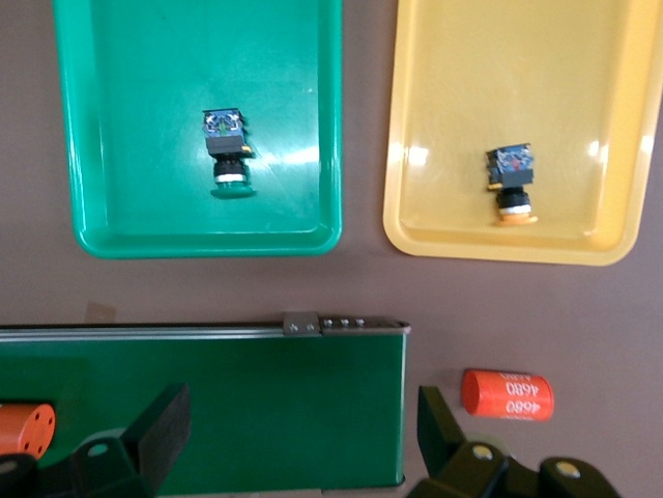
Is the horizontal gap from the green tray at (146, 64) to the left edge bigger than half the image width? no
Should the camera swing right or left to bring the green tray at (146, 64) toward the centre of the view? left
